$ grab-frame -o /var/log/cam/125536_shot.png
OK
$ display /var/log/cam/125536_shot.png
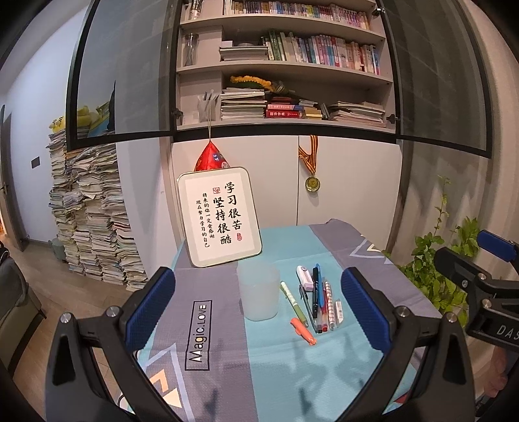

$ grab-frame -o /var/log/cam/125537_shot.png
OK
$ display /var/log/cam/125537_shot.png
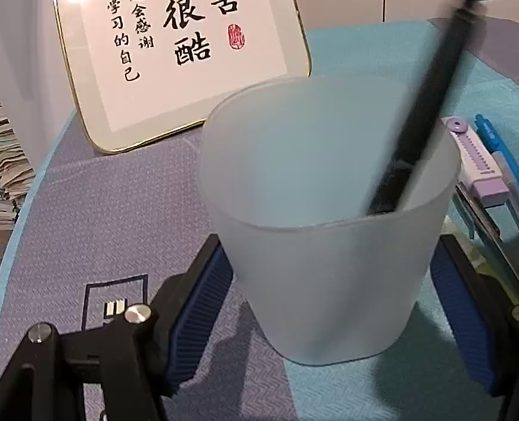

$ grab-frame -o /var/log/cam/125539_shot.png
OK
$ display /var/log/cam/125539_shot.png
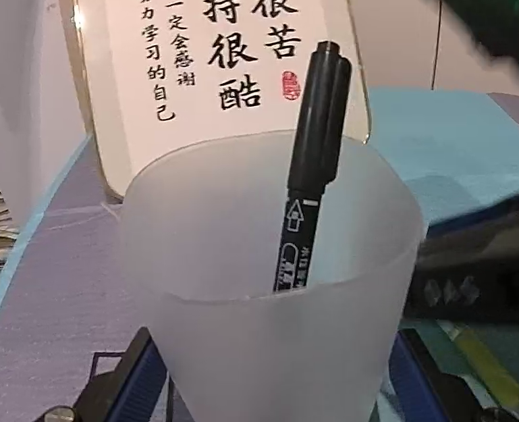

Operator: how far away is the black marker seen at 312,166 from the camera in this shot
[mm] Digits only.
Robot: 105
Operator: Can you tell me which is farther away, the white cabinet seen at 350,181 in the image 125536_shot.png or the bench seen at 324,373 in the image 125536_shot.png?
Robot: white cabinet
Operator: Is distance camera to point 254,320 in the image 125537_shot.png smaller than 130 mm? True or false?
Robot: false
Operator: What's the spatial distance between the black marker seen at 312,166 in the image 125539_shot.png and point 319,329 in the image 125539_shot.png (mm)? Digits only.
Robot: 45
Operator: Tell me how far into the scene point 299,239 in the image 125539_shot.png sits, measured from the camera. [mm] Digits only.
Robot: 112
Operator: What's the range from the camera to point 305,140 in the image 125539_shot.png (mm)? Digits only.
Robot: 105
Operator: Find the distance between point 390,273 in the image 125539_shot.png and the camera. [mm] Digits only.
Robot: 74
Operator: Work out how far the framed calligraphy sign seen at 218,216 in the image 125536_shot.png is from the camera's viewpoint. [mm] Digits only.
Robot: 500
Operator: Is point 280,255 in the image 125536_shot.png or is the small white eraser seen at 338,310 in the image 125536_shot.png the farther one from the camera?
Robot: point 280,255 in the image 125536_shot.png
